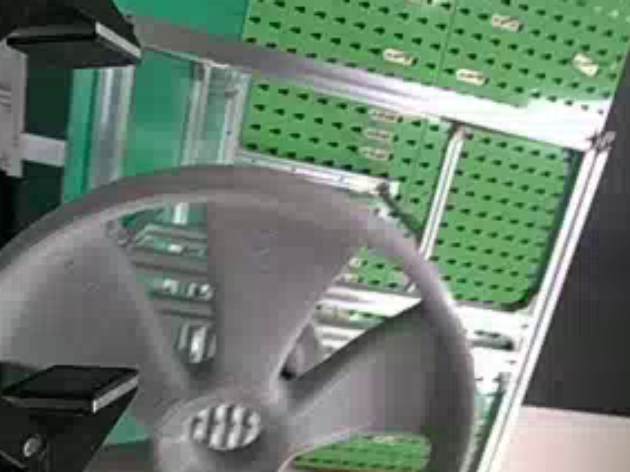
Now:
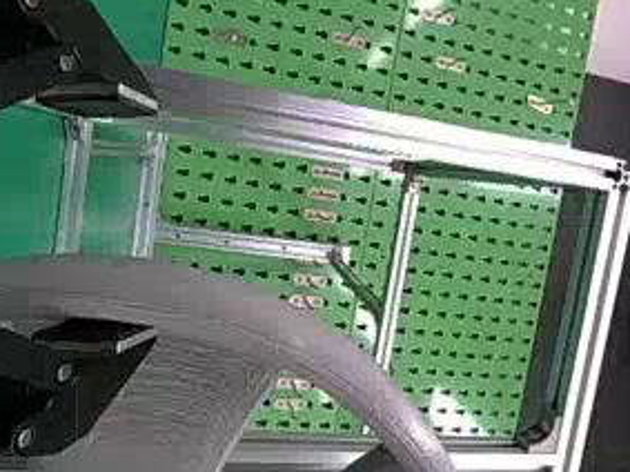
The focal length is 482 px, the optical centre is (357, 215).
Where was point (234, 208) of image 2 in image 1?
[301, 141]
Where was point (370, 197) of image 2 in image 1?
[420, 140]
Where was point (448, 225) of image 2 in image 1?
[486, 171]
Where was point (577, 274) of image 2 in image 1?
[560, 206]
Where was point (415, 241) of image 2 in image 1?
[455, 182]
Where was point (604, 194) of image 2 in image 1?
[583, 154]
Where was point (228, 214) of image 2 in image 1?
[295, 146]
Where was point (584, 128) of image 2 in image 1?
[626, 89]
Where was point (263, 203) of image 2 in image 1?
[326, 139]
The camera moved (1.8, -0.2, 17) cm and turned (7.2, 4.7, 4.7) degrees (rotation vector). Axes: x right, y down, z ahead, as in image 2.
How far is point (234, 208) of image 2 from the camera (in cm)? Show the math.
In image 1: (301, 141)
Lens distortion: small
With the camera's turn undone = (301, 141) rotated by (-7.2, -4.7, -4.7) degrees = (258, 208)
Parallax in x = 258 - 234 = 24 px
Pixels from centre = 258 - 357 = -99 px
Depth = (focal length * move right - pixels from centre * move ahead) / parallax = (482 * 1.8 - (-99) * 17) / 24 = (867.6 - (-1683)) / 24 = 2550.6 / 24 = 106.3 cm
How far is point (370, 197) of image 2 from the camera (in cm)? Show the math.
In image 1: (420, 140)
Lens distortion: small
With the camera's turn undone = (420, 140) rotated by (-7.2, -4.7, -4.7) degrees = (376, 198)
Parallax in x = 376 - 370 = 6 px, too small to triangulate
Depth by eye ≈ 112.1 cm
